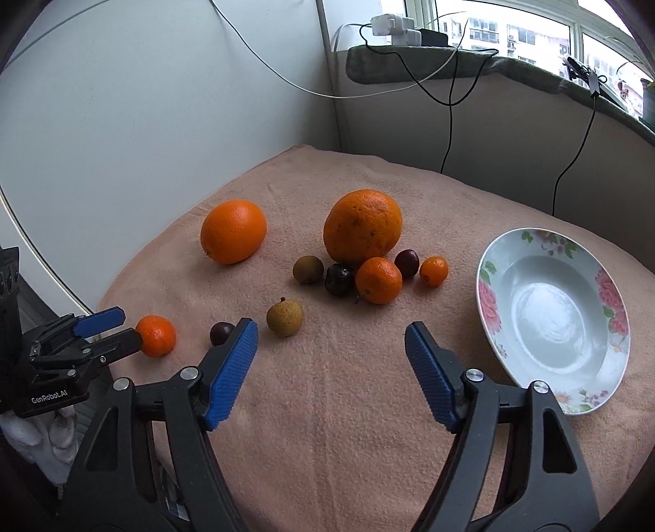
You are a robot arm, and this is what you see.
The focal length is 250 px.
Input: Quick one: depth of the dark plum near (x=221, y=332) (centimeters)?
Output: 17.8 centimeters
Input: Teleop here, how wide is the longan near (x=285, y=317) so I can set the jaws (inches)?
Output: 1.2 inches
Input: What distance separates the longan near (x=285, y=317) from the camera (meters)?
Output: 0.179 meters
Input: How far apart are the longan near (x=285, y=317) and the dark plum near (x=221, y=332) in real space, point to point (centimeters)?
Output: 5.4 centimeters
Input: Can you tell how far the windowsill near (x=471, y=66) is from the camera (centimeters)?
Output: 27.3 centimeters
